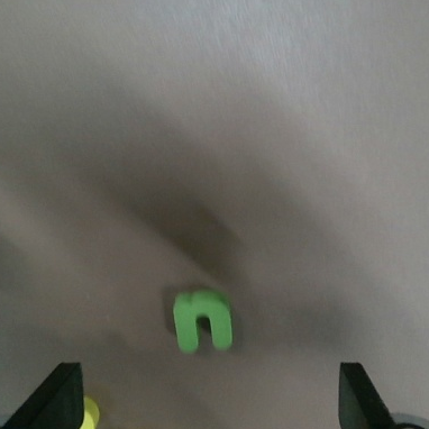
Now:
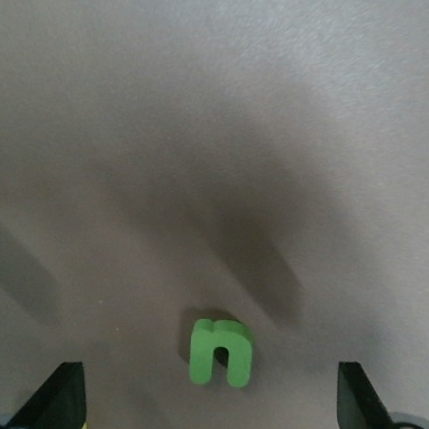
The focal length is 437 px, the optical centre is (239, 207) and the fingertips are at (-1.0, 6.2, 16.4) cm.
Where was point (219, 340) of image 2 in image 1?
[199, 310]
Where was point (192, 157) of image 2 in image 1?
[163, 153]
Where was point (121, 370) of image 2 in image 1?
[117, 351]
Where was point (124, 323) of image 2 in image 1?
[112, 306]
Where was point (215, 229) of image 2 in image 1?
[189, 216]
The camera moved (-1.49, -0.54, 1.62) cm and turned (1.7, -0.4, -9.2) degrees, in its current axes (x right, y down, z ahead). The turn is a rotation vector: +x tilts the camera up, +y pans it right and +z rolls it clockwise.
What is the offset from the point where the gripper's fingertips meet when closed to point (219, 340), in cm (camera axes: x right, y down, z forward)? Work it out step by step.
Match in image 1: (199, 310)
Lens distortion: small
Corrected for the turn = (199, 310) rotated by (-1.7, 0.4, 9.2) degrees = (185, 316)
Parallax in x = 185 − 219 = -34 px
Pixels from centre = 185 − 239 = -54 px
Depth = (focal length × move right − pixels from centre × move ahead) / parallax = (437 × (-1.49) − (-54) × 1.62) / (-34) = (-651.13 − (-87.48)) / (-34) = -563.65 / (-34) = 16.6 cm
Right of the camera = (x − centre x) × depth / focal length = (219 − 239) × 16.6 / 437 = -0.8 cm
Down from the camera = (y − centre y) × depth / focal length = (340 − 207) × 16.6 / 437 = 5.1 cm
Offset = (right, down, depth) − fingertips = (-0.8, 5.1, 16.6) − (-1.0, 6.2, 16.4) = (0.2, -1.1, 0.2) cm
Is that point where the fingertips would close? maybe
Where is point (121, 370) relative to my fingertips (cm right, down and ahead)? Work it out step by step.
Match in image 1: (117, 351)
Lens distortion: small
Corrected for the turn = (117, 351) rotated by (-1.7, 0.4, 9.2) degrees = (96, 344)
Parallax in y = 344 − 370 = -26 px
Pixels from centre = 344 − 207 = 137 px
Depth = (focal length × move down − pixels from centre × move ahead) / parallax = (437 × (-0.54) − 137 × 1.62) / (-26) = (-235.98 − 221.94) / (-26) = -457.92 / (-26) = 17.6 cm
Right of the camera = (x − centre x) × depth / focal length = (121 − 239) × 17.6 / 437 = -4.8 cm
Down from the camera = (y − centre y) × depth / focal length = (370 − 207) × 17.6 / 437 = 6.6 cm
Offset = (right, down, depth) − fingertips = (-4.8, 6.6, 17.6) − (-1.0, 6.2, 16.4) = (-3.8, 0.4, 1.2) cm
Is that point where the fingertips would close? maybe
